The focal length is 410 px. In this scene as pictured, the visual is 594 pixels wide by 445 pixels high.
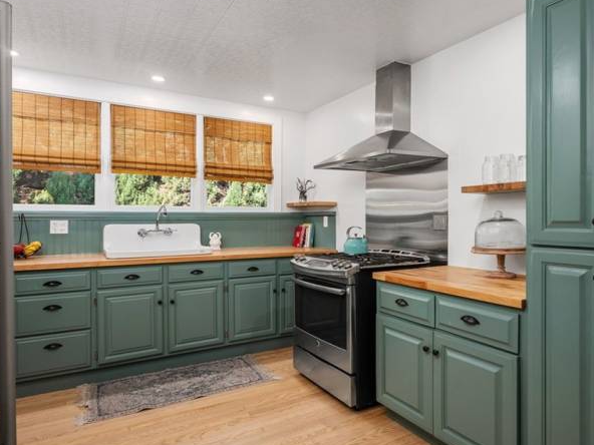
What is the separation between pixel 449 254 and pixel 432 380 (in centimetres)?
105

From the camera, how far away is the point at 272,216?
4594 mm

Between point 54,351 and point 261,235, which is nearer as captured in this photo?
point 54,351

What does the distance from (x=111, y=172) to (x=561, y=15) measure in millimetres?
3631

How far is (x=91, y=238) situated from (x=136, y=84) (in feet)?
4.79

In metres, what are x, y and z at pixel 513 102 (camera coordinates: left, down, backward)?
(-1.34, -0.75, -2.40)

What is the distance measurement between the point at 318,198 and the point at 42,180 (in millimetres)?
2557

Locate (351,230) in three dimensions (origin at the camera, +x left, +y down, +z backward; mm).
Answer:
(-543, 73, -3952)

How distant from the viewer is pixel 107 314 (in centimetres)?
328

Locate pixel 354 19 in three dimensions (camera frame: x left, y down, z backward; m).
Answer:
(-0.36, -1.26, -2.50)

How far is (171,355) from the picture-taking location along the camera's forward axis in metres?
3.53

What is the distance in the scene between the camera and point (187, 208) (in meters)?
4.18

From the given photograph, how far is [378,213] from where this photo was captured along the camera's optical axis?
3581 mm

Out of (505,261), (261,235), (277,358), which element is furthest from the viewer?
(261,235)

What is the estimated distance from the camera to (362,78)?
11.7ft

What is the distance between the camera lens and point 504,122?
2.46 m

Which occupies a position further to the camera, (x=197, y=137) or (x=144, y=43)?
(x=197, y=137)

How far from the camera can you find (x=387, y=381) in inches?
96.6

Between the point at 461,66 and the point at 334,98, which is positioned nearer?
the point at 461,66

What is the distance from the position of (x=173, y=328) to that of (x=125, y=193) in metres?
1.38

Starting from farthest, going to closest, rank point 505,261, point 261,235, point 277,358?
point 261,235, point 277,358, point 505,261

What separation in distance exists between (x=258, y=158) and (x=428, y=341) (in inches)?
118

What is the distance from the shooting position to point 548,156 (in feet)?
5.14
